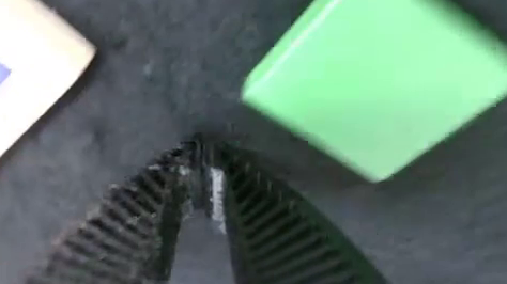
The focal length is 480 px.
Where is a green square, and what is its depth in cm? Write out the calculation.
Location: (384, 61)
Edge pixels: (329, 154), (448, 1)
Span in the image = √((448 - 329)² + (154 - 1)²) = 194 px
Physical span ≈ 3.9 cm
Depth = focal length · physical span / span in the image = 480 · 3.9 / 194 = 9.6 cm
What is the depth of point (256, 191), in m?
0.107
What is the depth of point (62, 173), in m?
0.141
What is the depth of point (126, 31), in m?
0.108
